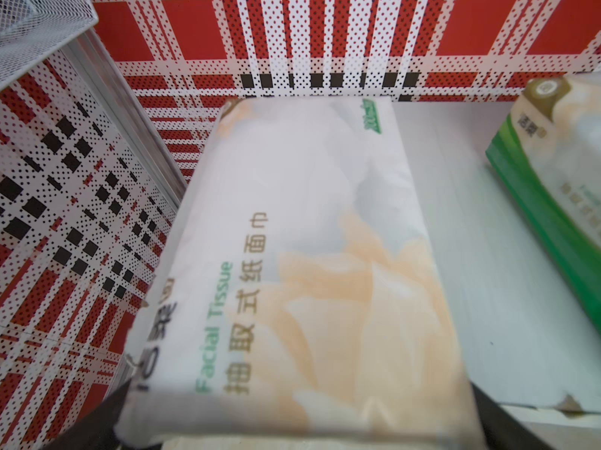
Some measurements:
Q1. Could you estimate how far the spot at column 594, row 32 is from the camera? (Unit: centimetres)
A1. 31.7

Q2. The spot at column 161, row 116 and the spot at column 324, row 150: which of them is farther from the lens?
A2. spot at column 161, row 116

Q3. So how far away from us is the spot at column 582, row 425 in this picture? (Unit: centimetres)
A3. 10.2

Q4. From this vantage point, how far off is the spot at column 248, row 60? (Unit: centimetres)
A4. 37.4

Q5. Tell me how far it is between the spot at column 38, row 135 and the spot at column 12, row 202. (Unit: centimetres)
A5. 8.8

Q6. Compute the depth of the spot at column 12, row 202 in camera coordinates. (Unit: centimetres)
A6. 29.9

